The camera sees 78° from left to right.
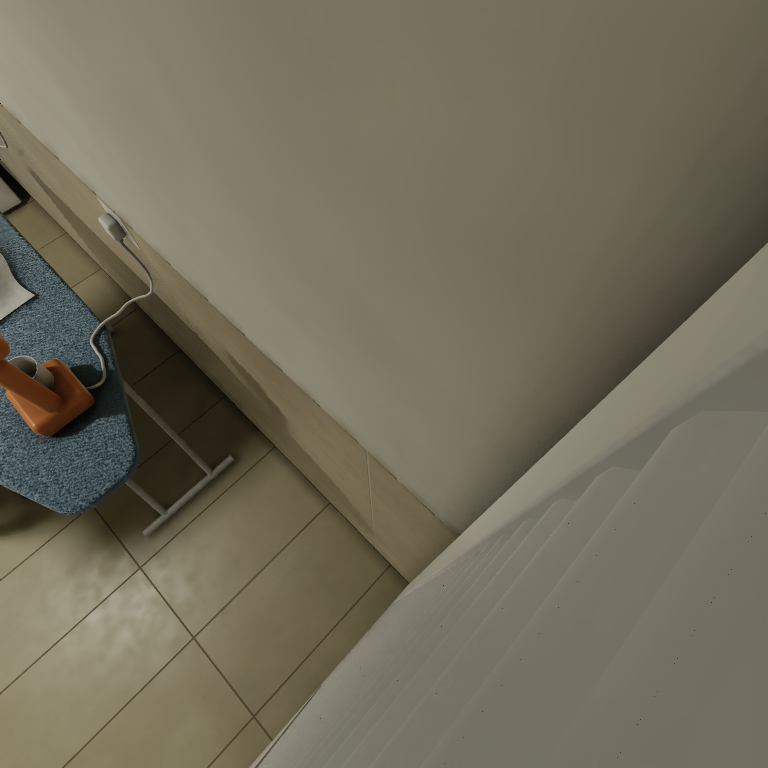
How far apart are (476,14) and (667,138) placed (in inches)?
2.53

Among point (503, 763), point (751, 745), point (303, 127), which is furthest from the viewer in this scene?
point (303, 127)

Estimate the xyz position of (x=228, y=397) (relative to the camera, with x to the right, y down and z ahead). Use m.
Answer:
(-0.607, 0.053, 1.861)

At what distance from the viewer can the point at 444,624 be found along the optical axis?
120 mm

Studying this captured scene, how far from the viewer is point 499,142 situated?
0.522ft

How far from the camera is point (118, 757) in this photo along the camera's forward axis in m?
1.384

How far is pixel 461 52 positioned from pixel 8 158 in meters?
2.271

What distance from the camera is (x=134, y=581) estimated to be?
5.207ft

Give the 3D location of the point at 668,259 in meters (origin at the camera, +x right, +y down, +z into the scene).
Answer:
(0.086, -0.038, 0.144)

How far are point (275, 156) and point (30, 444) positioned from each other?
89.6 cm

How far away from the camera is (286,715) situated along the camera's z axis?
1.430 m

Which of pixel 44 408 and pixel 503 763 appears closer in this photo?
pixel 503 763

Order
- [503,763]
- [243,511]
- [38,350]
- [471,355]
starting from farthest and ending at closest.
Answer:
[243,511] → [38,350] → [471,355] → [503,763]

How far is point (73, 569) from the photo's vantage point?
1602mm

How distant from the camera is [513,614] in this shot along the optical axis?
72 millimetres

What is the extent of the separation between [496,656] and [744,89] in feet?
0.413

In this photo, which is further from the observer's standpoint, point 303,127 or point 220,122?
point 220,122

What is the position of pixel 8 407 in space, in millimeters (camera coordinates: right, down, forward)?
(-730, 46, 927)

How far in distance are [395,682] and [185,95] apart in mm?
350

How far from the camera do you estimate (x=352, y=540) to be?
1648 millimetres

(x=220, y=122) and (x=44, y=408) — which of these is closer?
(x=220, y=122)

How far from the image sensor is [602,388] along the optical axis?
206mm

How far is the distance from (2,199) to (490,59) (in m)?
2.855
